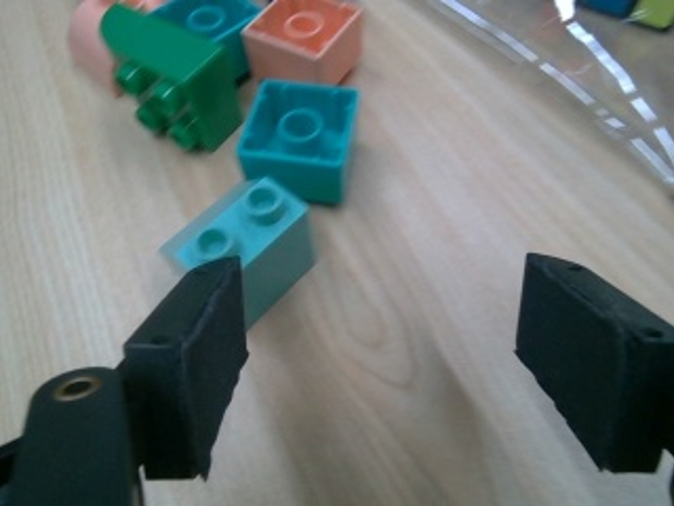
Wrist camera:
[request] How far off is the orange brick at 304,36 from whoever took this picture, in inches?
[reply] 6 in or so.
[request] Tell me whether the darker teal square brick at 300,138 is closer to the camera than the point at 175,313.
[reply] No.
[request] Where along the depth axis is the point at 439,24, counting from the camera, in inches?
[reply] The depth is 8 in.
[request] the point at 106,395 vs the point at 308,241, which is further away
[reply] That would be the point at 308,241.
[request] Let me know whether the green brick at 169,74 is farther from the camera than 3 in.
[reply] Yes.
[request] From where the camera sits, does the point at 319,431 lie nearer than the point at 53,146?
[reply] Yes.
